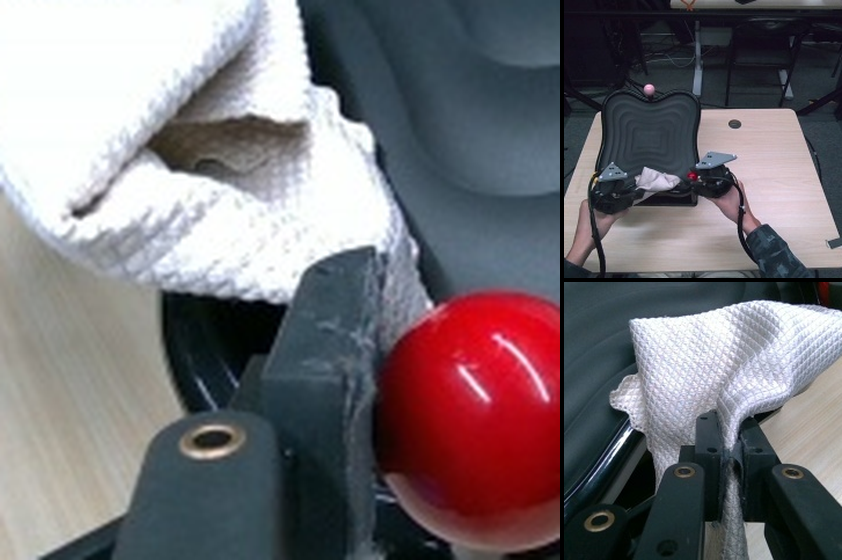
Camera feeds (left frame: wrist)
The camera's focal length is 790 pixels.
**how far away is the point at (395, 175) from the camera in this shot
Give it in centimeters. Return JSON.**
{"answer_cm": 16.5}

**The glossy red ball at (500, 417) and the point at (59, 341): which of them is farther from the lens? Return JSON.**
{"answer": "point at (59, 341)"}

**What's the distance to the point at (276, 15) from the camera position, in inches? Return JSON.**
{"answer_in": 6.5}

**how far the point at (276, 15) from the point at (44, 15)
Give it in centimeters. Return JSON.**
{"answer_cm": 4.4}

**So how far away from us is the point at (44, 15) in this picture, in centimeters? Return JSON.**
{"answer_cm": 15.1}

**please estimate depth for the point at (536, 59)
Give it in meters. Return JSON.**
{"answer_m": 0.155}

